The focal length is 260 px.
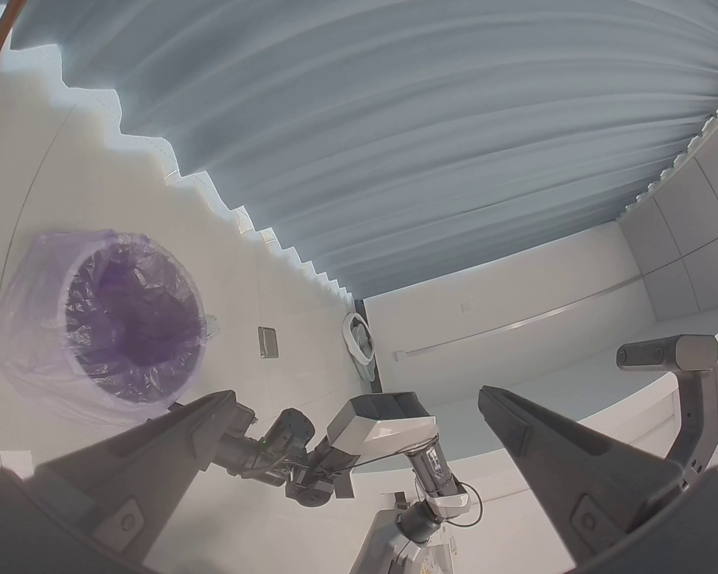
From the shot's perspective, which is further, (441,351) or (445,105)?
(441,351)

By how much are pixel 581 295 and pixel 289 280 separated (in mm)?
2419

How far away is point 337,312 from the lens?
1.857 meters

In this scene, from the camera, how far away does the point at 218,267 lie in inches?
29.90

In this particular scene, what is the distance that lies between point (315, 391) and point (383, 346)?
1.160 meters

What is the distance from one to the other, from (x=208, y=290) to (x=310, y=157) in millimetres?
504

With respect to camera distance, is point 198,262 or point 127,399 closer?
point 127,399

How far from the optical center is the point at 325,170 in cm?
75.1

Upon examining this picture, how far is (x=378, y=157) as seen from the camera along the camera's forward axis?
0.792m

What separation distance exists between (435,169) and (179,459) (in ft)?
3.266

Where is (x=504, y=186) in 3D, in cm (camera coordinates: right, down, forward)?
(68.9, -46.2, 107.4)

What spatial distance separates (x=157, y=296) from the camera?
33.4 centimetres

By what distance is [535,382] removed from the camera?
1808 millimetres

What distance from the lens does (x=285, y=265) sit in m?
1.232

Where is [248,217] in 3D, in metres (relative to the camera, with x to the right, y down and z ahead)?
(-0.456, -0.283, 0.990)

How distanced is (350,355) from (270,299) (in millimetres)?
1037

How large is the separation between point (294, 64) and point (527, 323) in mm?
2377

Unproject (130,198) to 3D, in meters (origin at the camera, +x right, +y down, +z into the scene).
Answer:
(-0.552, -0.204, 0.473)

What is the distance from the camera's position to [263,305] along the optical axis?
3.171 ft

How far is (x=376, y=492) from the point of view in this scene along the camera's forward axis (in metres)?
1.045

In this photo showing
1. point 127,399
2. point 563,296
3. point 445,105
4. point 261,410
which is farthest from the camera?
point 563,296

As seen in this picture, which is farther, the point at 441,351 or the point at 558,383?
the point at 441,351

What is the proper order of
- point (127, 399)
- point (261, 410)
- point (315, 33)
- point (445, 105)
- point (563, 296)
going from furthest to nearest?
point (563, 296), point (261, 410), point (445, 105), point (315, 33), point (127, 399)
